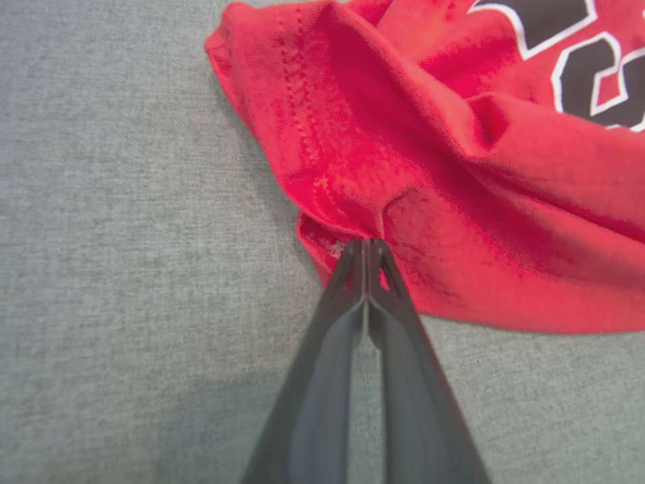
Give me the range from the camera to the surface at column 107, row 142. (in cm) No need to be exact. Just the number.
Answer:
12
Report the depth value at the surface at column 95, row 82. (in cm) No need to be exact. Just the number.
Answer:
12
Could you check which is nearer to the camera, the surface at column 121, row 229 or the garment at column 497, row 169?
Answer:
garment at column 497, row 169
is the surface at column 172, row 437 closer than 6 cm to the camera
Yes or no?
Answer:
No.
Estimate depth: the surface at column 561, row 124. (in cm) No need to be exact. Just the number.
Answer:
8
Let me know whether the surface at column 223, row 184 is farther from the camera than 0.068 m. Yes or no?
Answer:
Yes.
